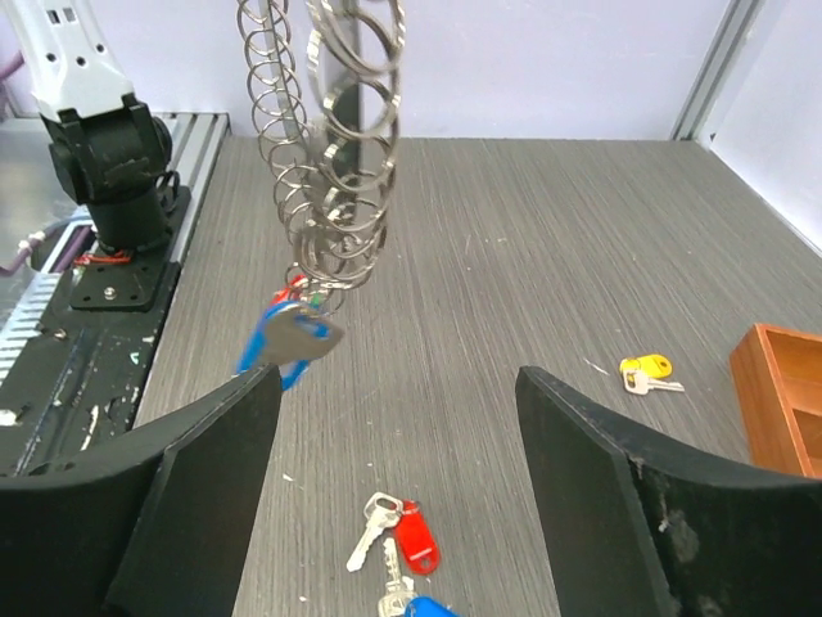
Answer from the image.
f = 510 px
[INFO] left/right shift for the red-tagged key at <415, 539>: 1 cm to the right.
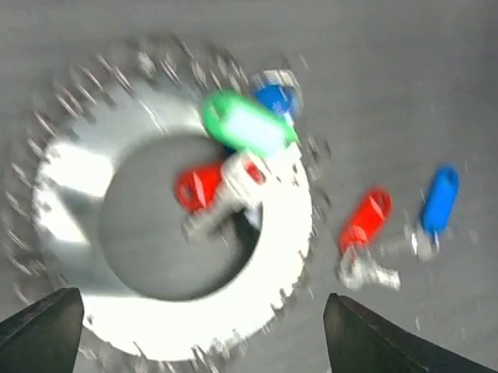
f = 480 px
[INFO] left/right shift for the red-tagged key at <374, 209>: 10 cm to the right.
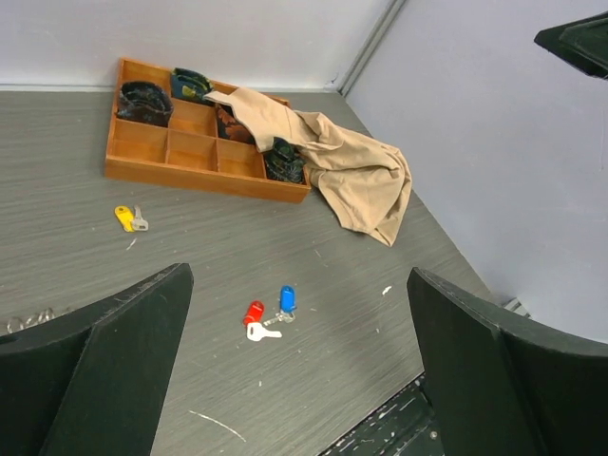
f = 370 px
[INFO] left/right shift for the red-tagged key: 7 cm to the left.
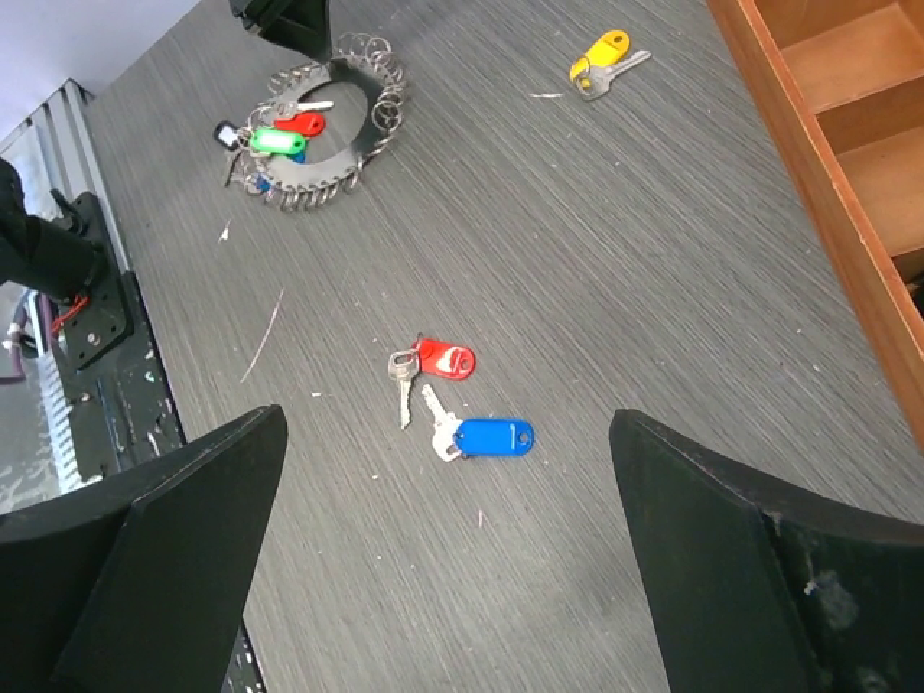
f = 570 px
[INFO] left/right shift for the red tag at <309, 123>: 12 cm to the left.
